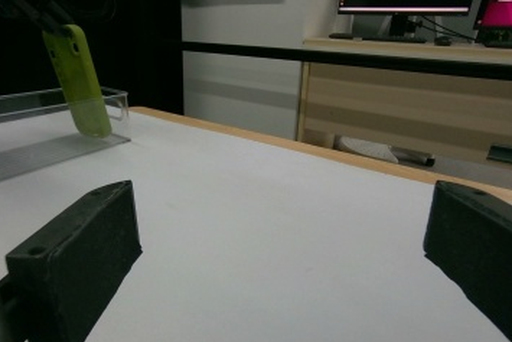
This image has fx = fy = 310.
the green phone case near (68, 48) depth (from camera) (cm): 41.5
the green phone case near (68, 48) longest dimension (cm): 13.3
